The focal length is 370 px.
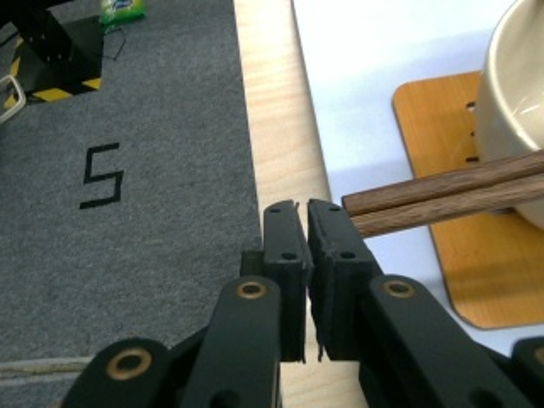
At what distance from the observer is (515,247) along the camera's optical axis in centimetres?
17.2

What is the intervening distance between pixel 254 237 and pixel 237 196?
0.123 metres

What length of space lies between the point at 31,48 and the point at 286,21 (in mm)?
1241

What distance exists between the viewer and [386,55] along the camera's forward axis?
0.235 metres

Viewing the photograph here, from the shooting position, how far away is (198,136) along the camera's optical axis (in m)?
1.050

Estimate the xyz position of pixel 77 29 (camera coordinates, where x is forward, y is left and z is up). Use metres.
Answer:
(1.295, 0.691, 0.619)

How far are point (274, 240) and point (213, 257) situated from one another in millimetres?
823

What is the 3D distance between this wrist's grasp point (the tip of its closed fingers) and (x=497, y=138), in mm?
84

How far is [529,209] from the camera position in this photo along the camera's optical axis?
147mm

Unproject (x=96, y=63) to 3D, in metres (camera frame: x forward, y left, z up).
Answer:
(1.214, 0.584, 0.465)

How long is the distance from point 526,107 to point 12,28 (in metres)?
1.712

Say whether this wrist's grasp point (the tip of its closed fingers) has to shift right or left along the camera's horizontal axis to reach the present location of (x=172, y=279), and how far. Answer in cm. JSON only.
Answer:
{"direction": "left", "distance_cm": 24.6}

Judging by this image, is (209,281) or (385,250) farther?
(209,281)

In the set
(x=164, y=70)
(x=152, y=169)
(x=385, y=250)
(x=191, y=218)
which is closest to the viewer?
(x=385, y=250)

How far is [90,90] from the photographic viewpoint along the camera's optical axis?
118.2 centimetres

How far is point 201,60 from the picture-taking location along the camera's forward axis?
1.179m

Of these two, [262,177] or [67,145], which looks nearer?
[262,177]

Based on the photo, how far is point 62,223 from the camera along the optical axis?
38.78 inches

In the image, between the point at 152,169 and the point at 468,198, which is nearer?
the point at 468,198

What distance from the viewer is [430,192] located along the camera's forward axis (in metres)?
0.113

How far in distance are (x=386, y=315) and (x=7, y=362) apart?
1065 millimetres

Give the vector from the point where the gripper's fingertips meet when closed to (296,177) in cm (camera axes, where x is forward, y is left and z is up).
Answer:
(11.5, -0.6, 2.4)

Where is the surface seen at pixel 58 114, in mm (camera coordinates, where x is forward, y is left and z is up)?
(1158, 676, 283)

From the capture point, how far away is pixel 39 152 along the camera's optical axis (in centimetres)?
110.0

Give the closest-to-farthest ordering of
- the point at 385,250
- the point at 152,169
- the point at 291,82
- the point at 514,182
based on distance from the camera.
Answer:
1. the point at 514,182
2. the point at 385,250
3. the point at 291,82
4. the point at 152,169

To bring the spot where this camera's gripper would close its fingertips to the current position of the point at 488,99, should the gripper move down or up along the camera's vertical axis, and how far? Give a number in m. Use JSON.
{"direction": "up", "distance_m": 0.047}

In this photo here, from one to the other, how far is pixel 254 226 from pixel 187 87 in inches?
20.51
